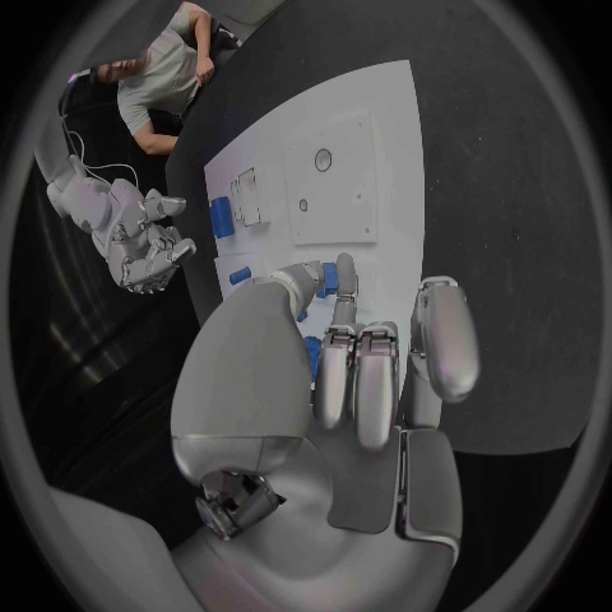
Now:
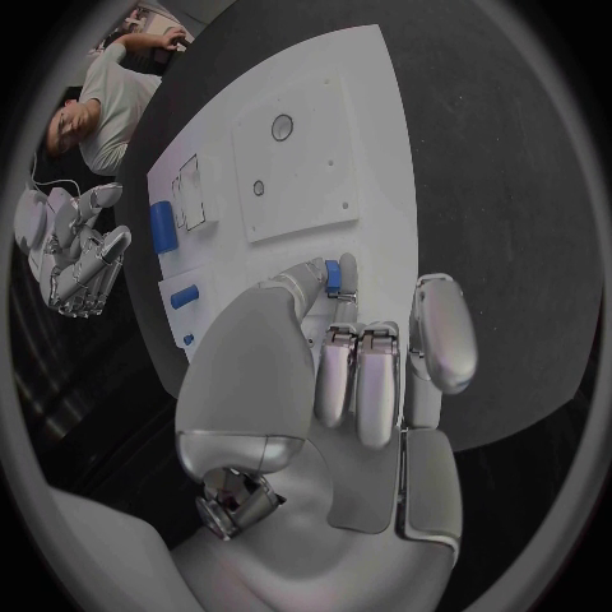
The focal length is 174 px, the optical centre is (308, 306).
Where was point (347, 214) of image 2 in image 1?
[368, 237]
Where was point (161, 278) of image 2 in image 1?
[216, 255]
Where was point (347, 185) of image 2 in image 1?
[370, 215]
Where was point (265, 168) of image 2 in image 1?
[309, 191]
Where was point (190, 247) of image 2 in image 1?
[244, 236]
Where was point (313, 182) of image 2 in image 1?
[344, 209]
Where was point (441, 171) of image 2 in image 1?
[450, 209]
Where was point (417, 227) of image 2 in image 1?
[423, 254]
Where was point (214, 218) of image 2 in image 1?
[267, 219]
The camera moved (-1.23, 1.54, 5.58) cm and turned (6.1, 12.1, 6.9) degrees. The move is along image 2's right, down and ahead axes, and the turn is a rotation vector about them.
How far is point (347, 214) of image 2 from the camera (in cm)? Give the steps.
Match in image 1: (368, 237)
Lens distortion: too large to triangulate
Depth by eye ≈ 13.0 cm
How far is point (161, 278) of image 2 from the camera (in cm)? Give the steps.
Match in image 1: (216, 255)
Lens distortion: too large to triangulate
Depth by eye ≈ 25.5 cm
